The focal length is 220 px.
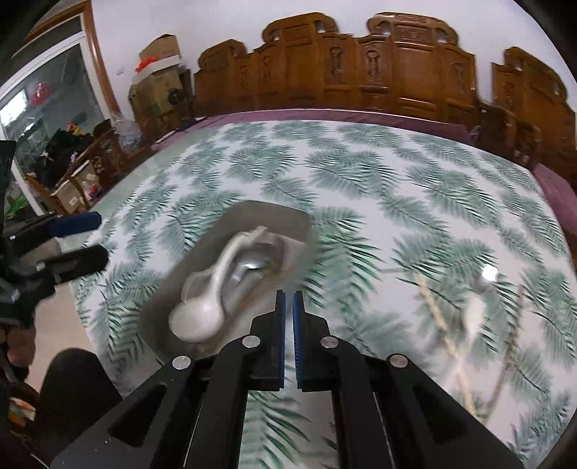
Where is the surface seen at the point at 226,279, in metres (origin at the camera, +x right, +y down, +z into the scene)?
(-0.072, 0.043, 0.255)

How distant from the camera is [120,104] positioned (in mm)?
1358

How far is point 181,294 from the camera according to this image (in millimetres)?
236

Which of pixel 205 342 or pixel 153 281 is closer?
pixel 205 342

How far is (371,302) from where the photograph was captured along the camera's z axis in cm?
21.4

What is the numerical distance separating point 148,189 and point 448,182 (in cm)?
72.0

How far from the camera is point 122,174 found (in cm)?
113.5

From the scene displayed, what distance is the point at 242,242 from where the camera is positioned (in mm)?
286

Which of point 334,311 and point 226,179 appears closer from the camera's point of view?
point 334,311

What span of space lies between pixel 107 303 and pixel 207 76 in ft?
6.241

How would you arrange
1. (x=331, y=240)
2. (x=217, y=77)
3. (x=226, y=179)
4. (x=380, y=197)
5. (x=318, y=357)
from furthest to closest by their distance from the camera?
(x=217, y=77) > (x=226, y=179) > (x=380, y=197) > (x=331, y=240) > (x=318, y=357)

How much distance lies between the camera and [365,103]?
1.004 metres

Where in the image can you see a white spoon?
(474, 314)

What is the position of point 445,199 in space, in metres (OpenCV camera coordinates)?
(0.264, -0.073, 0.296)

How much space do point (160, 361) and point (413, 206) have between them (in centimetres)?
40.2

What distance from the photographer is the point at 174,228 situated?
1.201ft

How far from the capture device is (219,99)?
1.472 metres

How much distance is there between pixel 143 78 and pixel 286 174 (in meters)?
1.974
